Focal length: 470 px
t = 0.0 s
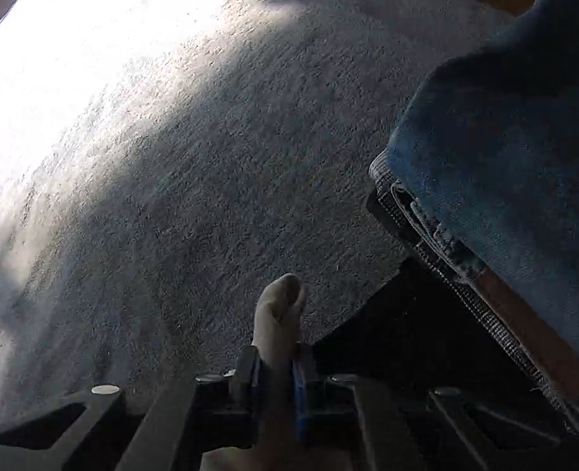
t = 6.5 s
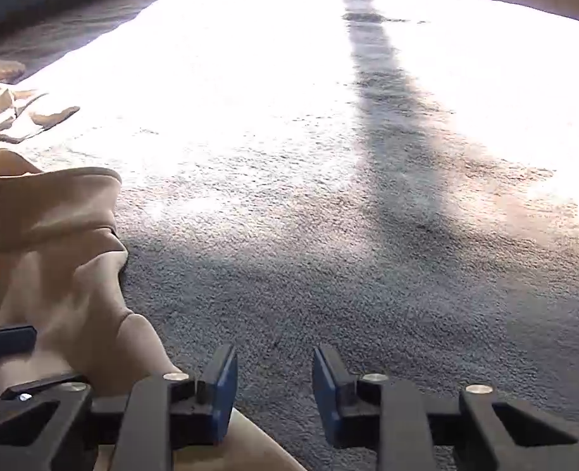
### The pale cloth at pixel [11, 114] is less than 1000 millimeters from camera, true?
yes

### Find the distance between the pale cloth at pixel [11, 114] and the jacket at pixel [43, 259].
It comes to 312 millimeters.

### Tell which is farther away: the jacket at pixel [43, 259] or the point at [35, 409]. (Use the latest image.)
The jacket at pixel [43, 259] sits farther back.

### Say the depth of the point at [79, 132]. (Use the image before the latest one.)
Close to 519 millimeters.

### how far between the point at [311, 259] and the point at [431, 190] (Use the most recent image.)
It's about 121 millimeters.

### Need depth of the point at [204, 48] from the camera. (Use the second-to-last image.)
Its depth is about 464 millimeters.

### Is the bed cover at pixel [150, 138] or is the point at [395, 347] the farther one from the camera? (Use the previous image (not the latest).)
It's the bed cover at pixel [150, 138].

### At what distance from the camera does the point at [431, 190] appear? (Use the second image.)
Roughly 349 millimeters.

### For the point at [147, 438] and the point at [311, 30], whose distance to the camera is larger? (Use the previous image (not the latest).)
Farther: the point at [311, 30]

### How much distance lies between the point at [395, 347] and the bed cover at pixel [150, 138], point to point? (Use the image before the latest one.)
Around 310 millimeters.

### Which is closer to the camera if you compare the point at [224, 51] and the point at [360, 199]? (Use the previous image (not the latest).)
Going with the point at [360, 199].

